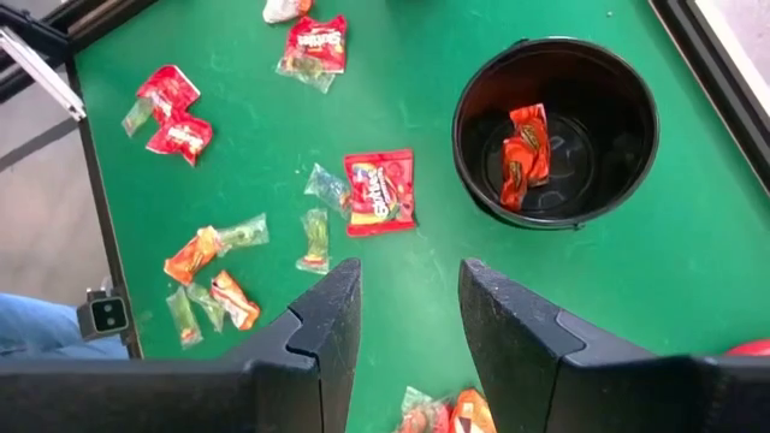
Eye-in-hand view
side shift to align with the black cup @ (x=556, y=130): right: 16.8 cm
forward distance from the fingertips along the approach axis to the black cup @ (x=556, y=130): 30.9 cm
